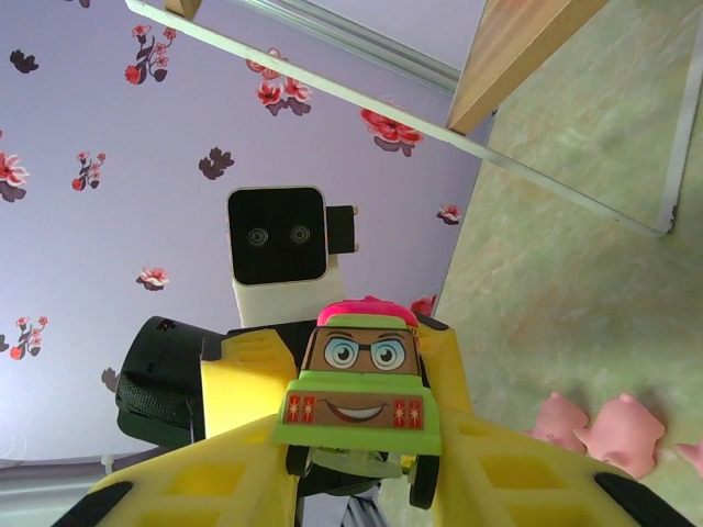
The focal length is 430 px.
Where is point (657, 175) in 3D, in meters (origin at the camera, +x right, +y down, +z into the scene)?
(0.216, -0.064, 0.302)

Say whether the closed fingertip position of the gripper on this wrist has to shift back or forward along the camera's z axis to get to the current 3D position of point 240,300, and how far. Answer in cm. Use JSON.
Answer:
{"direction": "forward", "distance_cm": 9.2}

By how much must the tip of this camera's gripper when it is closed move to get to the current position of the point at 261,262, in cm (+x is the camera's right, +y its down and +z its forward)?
(-4.1, -3.7, 8.9)

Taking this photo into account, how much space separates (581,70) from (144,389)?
0.512 meters

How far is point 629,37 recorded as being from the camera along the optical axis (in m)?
0.397

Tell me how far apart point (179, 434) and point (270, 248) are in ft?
0.461

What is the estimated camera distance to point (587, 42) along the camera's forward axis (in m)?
0.474

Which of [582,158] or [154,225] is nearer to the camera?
[582,158]

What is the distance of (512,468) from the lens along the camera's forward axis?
6.5cm

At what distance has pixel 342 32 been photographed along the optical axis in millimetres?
742

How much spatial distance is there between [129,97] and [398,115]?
60.8 centimetres

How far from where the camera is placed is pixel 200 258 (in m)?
0.679

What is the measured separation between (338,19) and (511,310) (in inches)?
23.32

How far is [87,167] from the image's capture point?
66.3 cm

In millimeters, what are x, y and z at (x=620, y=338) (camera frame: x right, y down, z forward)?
(177, 50, 283)

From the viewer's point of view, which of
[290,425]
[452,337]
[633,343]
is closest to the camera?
[290,425]

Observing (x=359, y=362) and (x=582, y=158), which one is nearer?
(x=359, y=362)

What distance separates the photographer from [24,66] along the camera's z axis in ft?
2.161

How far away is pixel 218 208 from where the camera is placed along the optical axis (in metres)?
0.692

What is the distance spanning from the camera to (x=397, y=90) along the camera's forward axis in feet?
2.519

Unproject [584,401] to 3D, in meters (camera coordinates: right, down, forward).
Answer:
(0.159, 0.094, 0.292)

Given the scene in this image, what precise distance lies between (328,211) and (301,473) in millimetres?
137

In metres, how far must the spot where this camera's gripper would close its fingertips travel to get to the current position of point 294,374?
0.025

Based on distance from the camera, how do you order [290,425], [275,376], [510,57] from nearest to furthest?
[290,425] → [275,376] → [510,57]

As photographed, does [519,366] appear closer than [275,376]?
No

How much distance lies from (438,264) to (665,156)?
0.459 metres

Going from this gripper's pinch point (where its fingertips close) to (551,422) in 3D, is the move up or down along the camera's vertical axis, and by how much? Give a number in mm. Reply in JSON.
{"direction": "down", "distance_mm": 68}
